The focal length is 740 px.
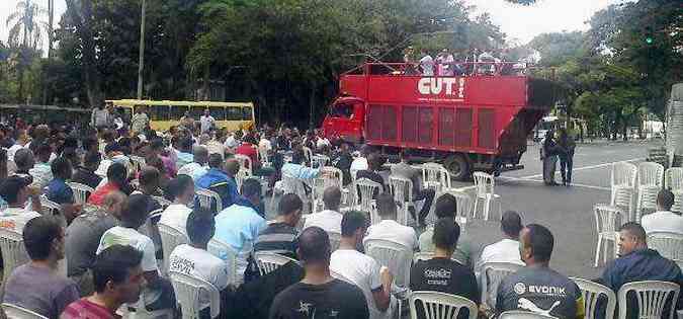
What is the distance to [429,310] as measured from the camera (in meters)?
5.09

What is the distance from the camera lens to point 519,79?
65.6 feet

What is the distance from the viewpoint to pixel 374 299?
17.6 ft

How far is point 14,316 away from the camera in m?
3.87

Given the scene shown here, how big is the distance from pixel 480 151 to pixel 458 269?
1591 cm

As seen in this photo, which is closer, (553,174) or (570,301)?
(570,301)

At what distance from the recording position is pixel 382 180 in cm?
1186

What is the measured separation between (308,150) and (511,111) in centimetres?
637

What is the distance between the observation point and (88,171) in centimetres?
926

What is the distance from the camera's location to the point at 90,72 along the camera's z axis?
37344 mm

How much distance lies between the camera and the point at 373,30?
37781 mm

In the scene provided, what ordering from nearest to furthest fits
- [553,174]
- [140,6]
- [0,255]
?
[0,255], [553,174], [140,6]

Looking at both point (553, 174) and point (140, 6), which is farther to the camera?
point (140, 6)

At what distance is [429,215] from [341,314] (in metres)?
10.2

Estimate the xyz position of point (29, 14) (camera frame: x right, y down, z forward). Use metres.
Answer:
(-20.47, -9.50, 48.34)

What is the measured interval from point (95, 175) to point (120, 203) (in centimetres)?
353

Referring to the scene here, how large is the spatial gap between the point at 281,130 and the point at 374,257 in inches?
598

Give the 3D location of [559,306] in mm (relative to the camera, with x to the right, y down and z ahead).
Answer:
(1392, 939, 4711)

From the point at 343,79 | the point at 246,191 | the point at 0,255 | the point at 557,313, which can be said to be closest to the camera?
the point at 557,313

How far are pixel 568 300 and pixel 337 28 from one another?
31.3 m

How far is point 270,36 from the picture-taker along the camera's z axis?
33.7m

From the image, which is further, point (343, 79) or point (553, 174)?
point (343, 79)

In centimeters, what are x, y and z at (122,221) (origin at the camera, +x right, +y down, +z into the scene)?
(-167, 47, 564)
